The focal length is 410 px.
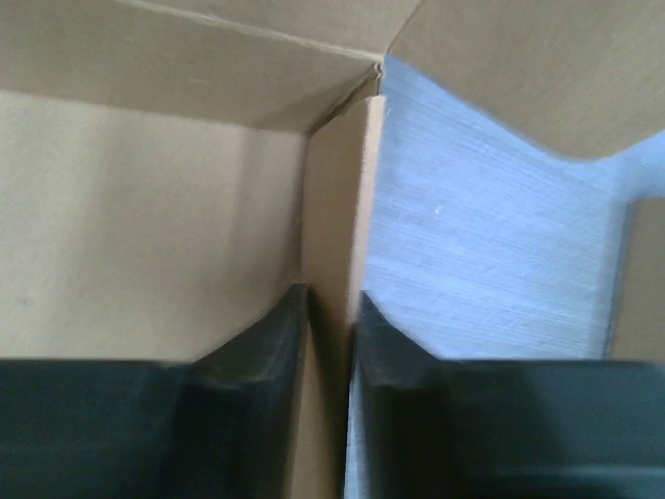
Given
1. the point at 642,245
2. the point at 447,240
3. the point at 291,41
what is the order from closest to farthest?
the point at 291,41 → the point at 447,240 → the point at 642,245

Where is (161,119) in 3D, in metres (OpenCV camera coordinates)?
(-0.062, -0.047, 0.146)

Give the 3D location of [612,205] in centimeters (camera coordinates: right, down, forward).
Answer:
(18.2, -2.9, 26.3)

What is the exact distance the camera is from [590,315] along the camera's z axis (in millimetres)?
255

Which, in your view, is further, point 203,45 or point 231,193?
point 231,193

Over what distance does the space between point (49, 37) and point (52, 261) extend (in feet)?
0.222

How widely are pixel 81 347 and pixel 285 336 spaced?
3.32 inches

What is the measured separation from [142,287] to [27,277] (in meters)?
0.035

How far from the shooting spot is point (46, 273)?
0.435ft

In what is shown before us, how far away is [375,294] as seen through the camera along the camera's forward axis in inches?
7.47

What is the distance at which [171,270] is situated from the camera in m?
0.148

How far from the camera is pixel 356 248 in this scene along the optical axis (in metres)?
0.110

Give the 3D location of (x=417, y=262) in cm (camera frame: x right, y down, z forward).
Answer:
(4.1, 0.7, 19.9)

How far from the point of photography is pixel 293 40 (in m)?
0.109

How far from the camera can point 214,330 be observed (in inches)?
6.12

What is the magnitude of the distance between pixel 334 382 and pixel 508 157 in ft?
0.556

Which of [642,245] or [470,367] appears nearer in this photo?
[470,367]

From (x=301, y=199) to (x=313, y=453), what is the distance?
3.71 inches

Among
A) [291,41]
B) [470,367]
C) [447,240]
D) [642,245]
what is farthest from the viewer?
[642,245]

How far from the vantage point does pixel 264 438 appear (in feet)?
0.250

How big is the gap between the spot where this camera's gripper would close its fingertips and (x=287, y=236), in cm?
3.2

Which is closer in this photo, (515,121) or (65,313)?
(65,313)

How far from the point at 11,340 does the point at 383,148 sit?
0.525 feet

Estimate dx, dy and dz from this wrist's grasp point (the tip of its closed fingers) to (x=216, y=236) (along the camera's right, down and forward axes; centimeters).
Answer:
(-4.2, -2.3, 0.5)

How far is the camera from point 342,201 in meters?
0.121

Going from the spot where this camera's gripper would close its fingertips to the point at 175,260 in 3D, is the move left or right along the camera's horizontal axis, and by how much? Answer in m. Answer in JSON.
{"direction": "left", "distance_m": 0.055}

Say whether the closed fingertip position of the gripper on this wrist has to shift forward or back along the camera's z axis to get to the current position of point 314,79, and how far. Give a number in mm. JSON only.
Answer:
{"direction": "back", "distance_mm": 23}
